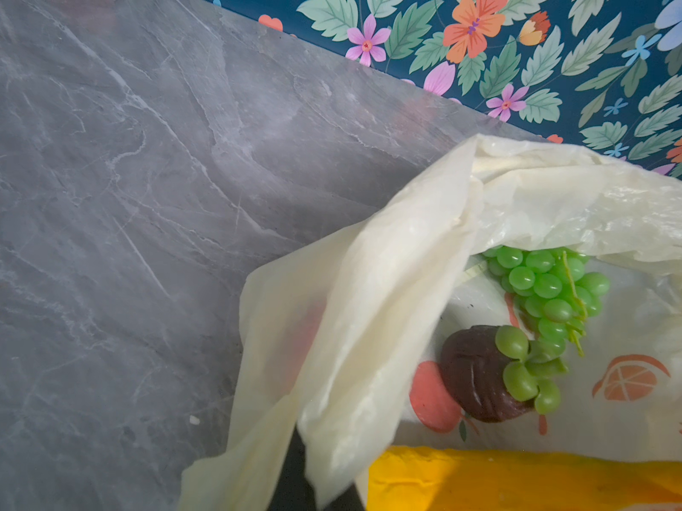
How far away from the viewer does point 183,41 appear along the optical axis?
0.281 meters

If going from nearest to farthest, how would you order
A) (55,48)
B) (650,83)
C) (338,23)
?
(55,48) < (338,23) < (650,83)

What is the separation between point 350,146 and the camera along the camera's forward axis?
0.999 ft

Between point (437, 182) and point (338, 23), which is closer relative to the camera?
point (437, 182)

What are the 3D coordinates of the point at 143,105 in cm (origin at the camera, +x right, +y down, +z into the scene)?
(-16.7, -11.8, 22.9)

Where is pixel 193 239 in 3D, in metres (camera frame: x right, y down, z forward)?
(-0.104, -0.011, 0.194)

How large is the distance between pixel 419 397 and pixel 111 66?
35.6 cm

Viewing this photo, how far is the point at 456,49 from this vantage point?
0.410m

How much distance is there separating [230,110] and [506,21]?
0.374 meters

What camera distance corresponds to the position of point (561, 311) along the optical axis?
9.88 inches

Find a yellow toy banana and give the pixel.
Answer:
(523, 482)

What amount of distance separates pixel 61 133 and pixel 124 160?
0.149ft

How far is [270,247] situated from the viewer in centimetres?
21.5

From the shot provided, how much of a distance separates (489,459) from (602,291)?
0.166 meters

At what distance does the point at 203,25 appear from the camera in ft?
1.004

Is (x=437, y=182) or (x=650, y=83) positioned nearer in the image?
(x=437, y=182)

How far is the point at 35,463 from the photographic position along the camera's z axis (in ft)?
0.394

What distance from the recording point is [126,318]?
0.521 feet
